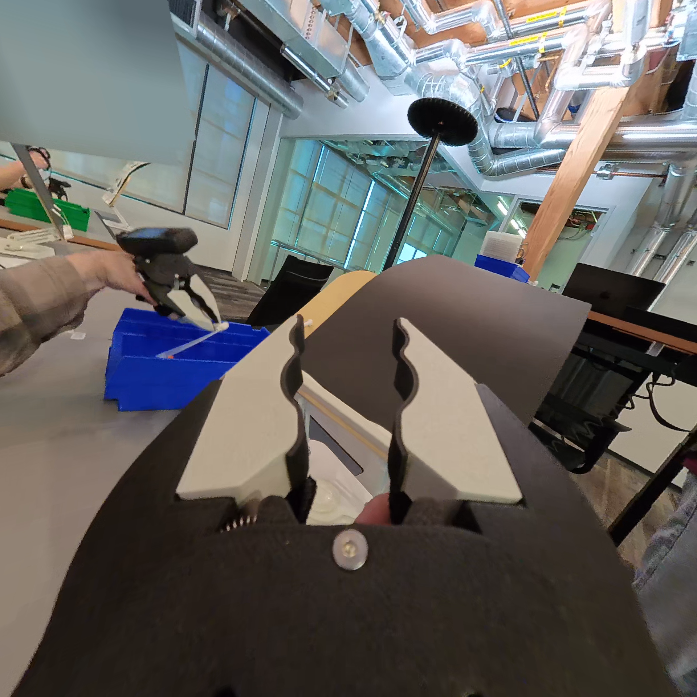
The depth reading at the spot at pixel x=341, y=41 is 10ft.
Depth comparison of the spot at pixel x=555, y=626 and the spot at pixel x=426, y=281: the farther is the spot at pixel x=426, y=281.
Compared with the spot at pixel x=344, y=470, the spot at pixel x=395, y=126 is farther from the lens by 9ft.
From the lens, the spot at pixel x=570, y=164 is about 7ft away.
